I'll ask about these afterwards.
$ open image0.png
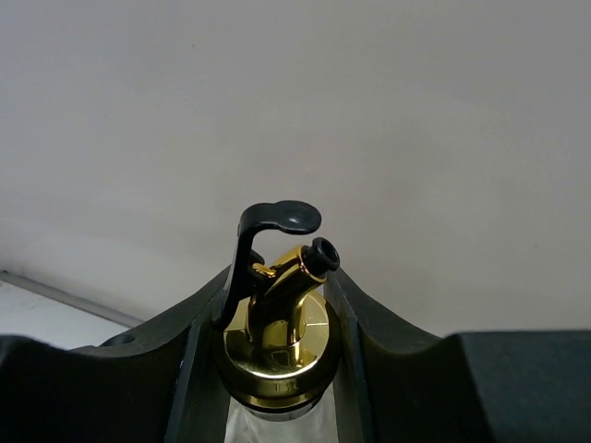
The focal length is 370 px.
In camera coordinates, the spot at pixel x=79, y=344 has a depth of sixty-nine centimetres.
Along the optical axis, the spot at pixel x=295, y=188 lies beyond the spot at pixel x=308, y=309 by twenty-five centimetres.
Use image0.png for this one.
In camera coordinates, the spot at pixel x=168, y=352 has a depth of seven centimetres.
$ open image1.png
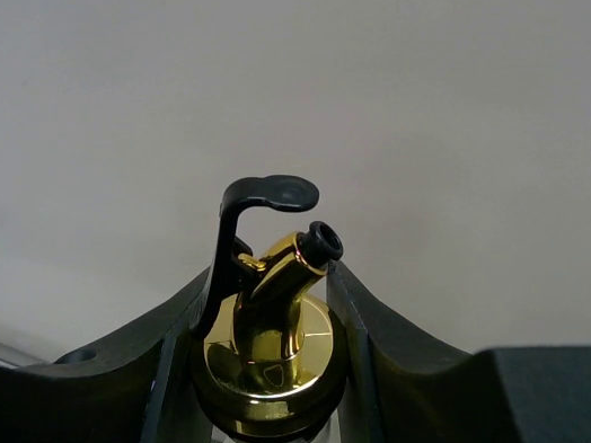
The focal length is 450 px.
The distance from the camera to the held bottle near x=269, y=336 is ten centimetres.
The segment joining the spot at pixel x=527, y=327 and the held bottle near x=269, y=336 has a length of twenty-nine centimetres.
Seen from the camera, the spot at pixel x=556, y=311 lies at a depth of thirty-one centimetres.
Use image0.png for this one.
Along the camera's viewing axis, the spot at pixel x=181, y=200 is forty-four centimetres out.
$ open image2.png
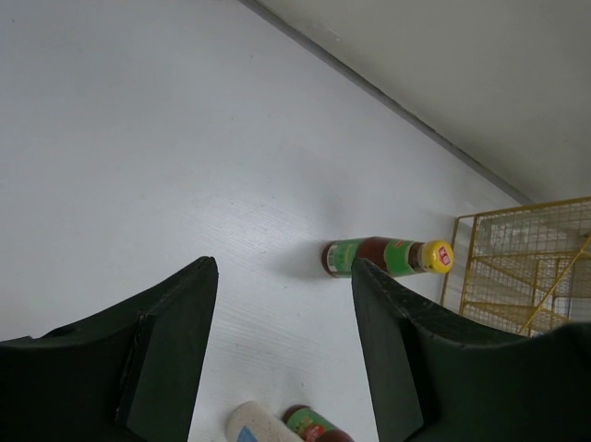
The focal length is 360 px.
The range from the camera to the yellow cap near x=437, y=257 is thirty-four centimetres.
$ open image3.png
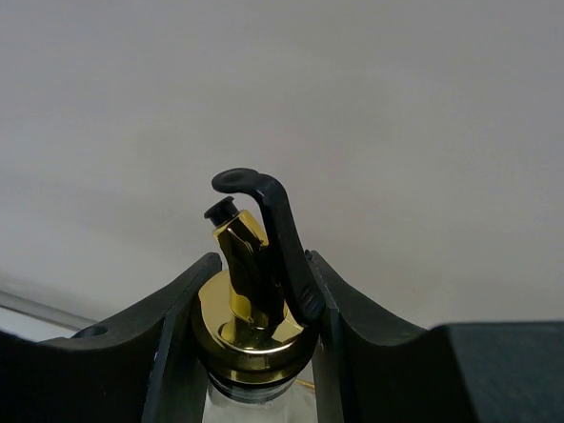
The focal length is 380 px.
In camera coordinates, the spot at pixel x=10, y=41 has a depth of twenty-nine centimetres.
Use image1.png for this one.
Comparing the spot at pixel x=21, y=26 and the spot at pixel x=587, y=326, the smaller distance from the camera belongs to the spot at pixel x=587, y=326.
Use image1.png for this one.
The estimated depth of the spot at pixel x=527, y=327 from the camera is thirty-three centimetres.
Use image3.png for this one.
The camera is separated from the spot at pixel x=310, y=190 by thirty-one centimetres.
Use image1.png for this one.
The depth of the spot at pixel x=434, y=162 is twenty-eight centimetres.
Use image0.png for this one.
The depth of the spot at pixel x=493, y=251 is thirty-two centimetres.
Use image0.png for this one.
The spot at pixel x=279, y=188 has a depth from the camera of thirty-seven centimetres.
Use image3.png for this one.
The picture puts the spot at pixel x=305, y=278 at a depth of ten centimetres.
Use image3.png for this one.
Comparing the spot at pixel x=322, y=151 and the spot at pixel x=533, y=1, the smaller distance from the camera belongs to the spot at pixel x=533, y=1.
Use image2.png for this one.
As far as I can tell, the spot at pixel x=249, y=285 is forty-five centimetres from the camera.
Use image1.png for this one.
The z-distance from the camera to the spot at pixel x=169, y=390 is eight centimetres.
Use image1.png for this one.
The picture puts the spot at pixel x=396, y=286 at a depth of thirty-five centimetres.
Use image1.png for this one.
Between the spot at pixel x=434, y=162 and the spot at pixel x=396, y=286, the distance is eleven centimetres.
